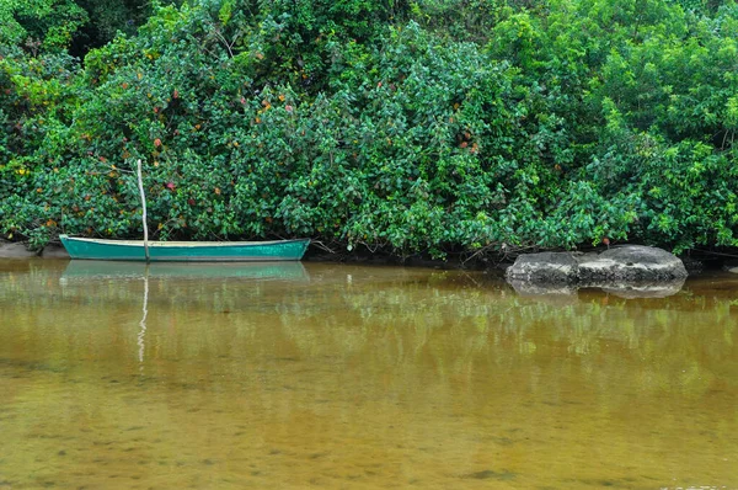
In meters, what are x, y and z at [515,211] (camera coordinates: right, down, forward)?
(2.38, -0.55, 13.51)

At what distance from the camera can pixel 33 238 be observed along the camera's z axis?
15430 millimetres

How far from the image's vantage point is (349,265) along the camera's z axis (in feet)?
48.1

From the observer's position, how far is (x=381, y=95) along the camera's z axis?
14852mm

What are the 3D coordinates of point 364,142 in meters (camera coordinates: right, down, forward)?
(-0.07, -1.77, 14.41)

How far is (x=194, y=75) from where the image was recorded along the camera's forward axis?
52.4ft

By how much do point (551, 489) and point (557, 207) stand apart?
379 inches

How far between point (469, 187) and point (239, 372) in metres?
7.58

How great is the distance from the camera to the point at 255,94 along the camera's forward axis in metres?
16.2

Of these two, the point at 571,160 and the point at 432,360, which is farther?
the point at 571,160

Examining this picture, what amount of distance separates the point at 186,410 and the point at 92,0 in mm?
20744

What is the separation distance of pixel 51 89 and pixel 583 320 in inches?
501

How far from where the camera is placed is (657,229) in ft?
43.1

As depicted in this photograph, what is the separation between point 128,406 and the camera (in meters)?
5.96

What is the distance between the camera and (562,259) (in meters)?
12.5

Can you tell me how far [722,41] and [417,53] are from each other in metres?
5.27

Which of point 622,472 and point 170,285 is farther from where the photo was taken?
point 170,285

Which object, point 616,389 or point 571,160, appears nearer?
point 616,389

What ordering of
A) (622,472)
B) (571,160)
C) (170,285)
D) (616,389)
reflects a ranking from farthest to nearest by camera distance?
1. (571,160)
2. (170,285)
3. (616,389)
4. (622,472)

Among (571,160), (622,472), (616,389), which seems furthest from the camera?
(571,160)

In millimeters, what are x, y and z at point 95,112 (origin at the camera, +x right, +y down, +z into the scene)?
(-5118, -2473, 15602)

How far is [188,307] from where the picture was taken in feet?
33.4

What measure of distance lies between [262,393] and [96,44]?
21.3m
